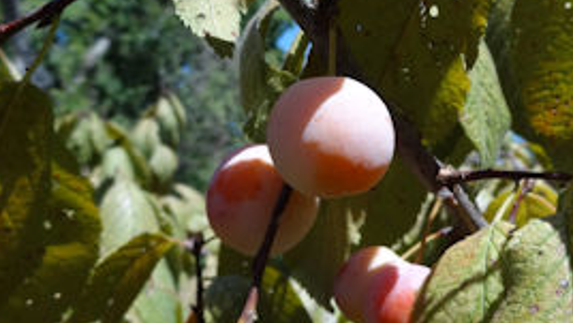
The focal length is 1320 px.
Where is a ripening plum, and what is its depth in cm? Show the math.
Pixel: (330, 135)
Edge pixels: (270, 116), (392, 157)
Size in pixels = √((392 − 270)² + (157 − 116)²) = 129 px
Physical size ≈ 2.6 cm
Distance = focal length × physical size / size in pixels = 1320 × 2.6 / 129 = 26.6 cm
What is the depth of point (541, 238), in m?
0.263
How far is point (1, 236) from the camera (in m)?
0.316
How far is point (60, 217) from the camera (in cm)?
35.4
